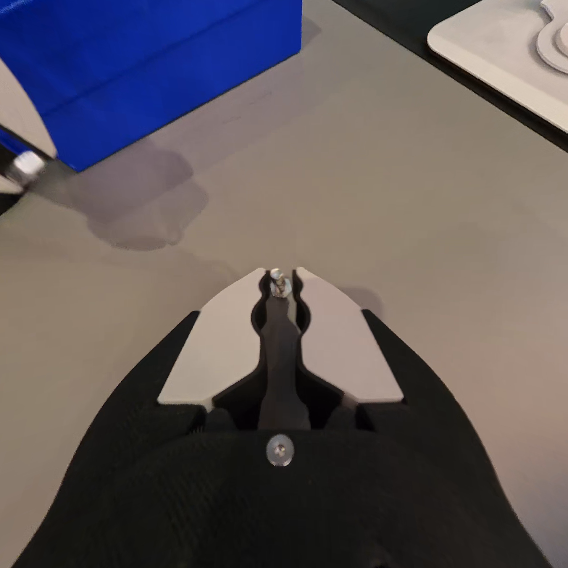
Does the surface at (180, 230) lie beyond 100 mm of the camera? yes
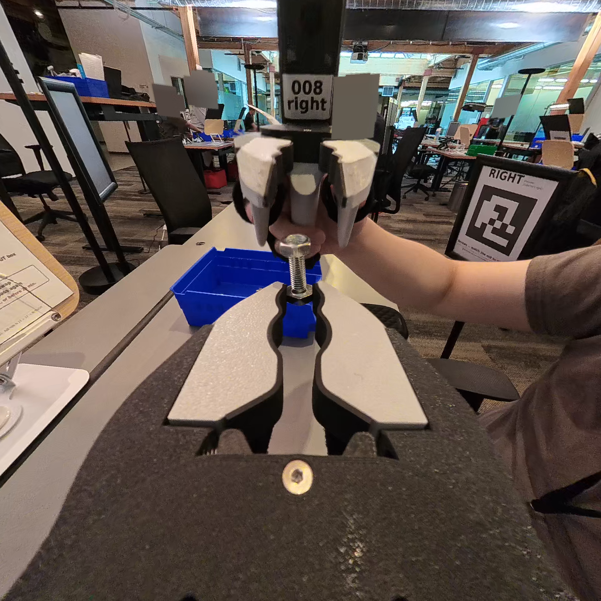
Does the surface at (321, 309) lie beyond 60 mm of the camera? yes
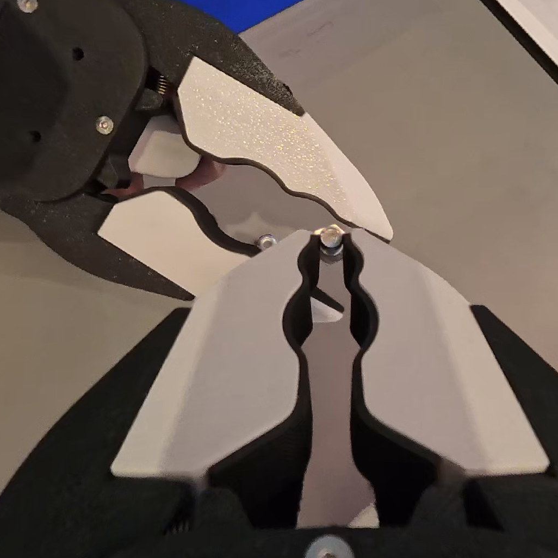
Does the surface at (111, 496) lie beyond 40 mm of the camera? yes
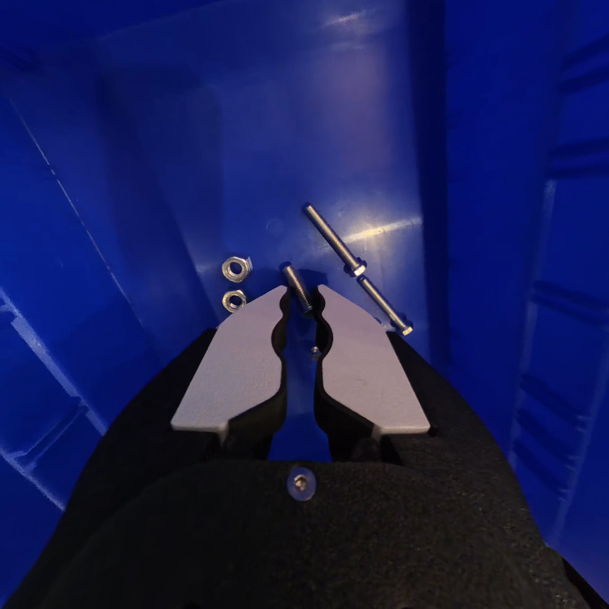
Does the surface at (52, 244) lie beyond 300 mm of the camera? no
